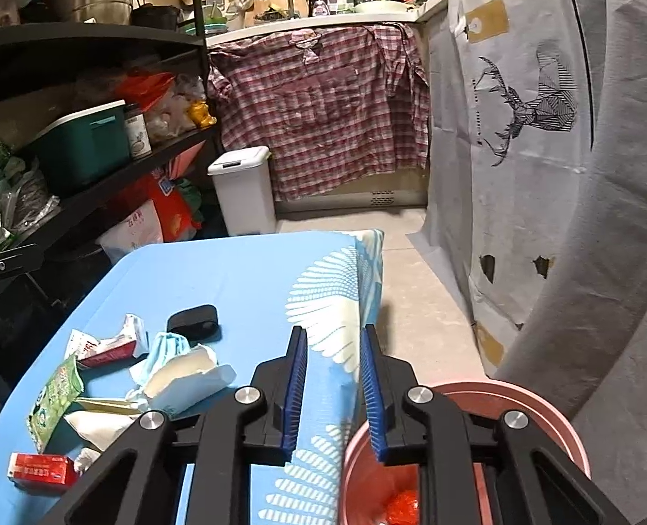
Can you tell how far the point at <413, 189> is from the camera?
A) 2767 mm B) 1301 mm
B
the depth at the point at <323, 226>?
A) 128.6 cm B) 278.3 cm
A
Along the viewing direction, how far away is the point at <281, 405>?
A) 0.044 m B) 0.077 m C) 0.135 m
B
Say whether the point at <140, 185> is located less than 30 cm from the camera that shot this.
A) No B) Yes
A
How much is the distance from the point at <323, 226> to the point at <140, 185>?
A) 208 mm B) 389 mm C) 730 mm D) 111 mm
C
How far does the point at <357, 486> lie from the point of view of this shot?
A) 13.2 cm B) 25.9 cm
B
